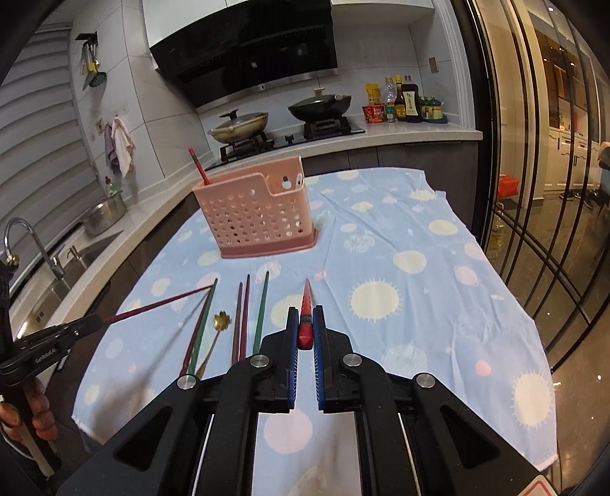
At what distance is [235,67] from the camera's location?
0.945 m

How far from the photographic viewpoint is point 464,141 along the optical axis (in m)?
0.777

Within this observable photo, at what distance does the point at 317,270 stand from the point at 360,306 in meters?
0.095

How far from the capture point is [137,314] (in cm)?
35.2

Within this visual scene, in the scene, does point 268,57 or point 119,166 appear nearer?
point 119,166

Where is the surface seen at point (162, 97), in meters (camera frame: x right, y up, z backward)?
(-0.748, 0.823, -0.847)

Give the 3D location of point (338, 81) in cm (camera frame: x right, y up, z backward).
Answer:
(19.2, 104.6, -111.8)

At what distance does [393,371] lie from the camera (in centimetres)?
20.3

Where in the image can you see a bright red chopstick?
(306, 305)

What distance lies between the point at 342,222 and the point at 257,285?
20.1cm

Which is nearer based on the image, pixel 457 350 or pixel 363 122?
pixel 457 350

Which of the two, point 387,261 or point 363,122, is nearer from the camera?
point 387,261

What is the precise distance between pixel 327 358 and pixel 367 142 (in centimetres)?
91.7

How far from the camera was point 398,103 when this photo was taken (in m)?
1.023

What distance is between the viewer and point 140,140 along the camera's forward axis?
0.795 meters

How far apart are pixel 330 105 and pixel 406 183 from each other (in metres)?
0.621

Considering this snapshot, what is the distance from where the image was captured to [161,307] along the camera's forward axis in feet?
1.168

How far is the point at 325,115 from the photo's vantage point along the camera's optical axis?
3.184 ft
